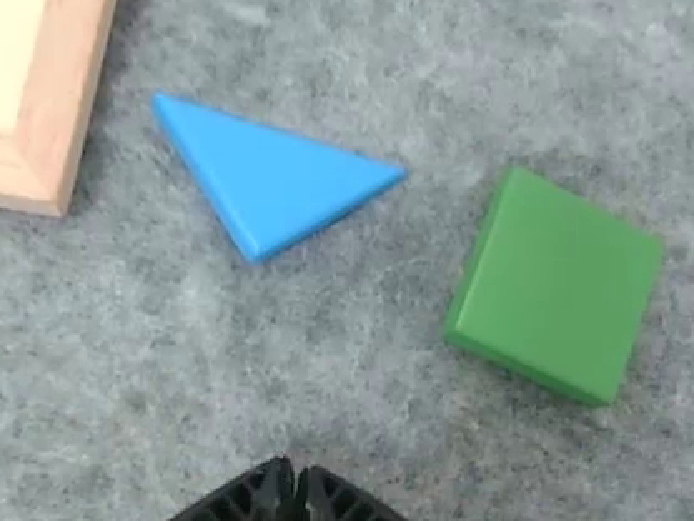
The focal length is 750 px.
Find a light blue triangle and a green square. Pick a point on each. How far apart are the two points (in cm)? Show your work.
Light blue triangle: at (275, 185), depth ~ 13.7 cm
Green square: at (556, 285), depth ~ 14.4 cm
Difference across the image ~ 5.6 cm
Depth difference = 14.4 - 13.7 = 0.7 cm
Total distance = sqrt(difference across the image**2 + depth difference**2) = sqrt(5.6**2 + 0.7**2) = 5.6 cm
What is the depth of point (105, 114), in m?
0.141
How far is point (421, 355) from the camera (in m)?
0.148
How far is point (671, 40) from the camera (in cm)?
16.8
